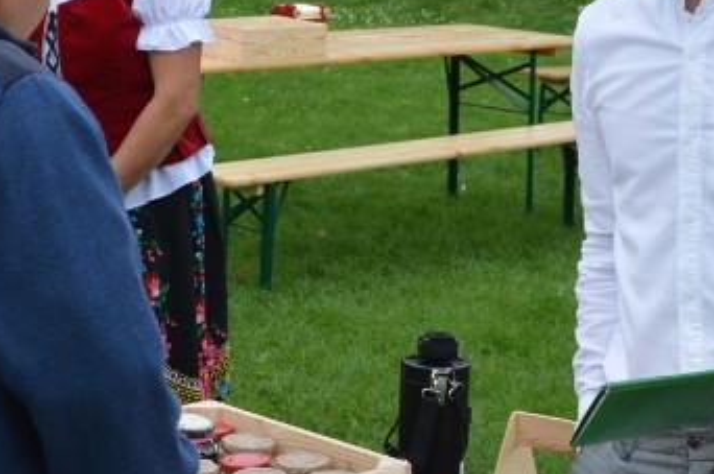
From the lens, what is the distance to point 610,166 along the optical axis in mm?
2641

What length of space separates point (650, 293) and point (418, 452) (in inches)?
23.0

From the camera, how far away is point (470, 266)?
801 centimetres

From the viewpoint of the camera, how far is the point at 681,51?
8.19 feet

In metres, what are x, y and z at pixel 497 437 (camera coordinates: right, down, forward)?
(0.45, 0.64, 5.88)

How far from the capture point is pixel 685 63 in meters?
2.48

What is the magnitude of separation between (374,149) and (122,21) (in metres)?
4.53

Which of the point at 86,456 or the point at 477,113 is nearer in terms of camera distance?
the point at 86,456

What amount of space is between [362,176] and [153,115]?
5813 millimetres

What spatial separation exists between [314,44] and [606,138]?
19.5ft

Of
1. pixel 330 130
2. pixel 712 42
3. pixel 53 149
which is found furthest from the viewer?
pixel 330 130

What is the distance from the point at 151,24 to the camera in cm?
397

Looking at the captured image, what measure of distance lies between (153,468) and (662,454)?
1.17 m

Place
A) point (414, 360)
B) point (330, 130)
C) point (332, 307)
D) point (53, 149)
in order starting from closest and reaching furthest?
1. point (53, 149)
2. point (414, 360)
3. point (332, 307)
4. point (330, 130)

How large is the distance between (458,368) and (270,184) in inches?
176

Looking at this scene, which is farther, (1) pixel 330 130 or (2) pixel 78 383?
(1) pixel 330 130

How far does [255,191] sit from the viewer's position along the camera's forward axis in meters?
8.46

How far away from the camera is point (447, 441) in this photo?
9.68 ft

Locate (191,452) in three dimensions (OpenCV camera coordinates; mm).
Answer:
(-151, 195, 1668)

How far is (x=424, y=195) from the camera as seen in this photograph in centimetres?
932

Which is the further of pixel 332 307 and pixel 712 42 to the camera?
pixel 332 307

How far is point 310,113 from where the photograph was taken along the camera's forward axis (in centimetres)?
1060

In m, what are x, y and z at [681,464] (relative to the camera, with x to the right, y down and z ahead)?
(0.45, 0.32, 2.54)
